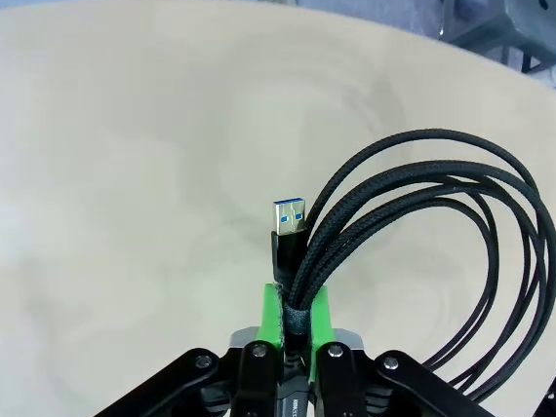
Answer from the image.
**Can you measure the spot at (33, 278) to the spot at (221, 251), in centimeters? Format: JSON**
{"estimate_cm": 19.9}

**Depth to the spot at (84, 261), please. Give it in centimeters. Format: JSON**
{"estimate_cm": 27.5}

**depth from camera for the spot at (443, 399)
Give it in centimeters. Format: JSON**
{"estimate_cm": 7.6}

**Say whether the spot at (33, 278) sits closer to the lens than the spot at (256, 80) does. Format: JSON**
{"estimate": false}

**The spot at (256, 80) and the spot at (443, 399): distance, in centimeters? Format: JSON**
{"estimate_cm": 22.5}

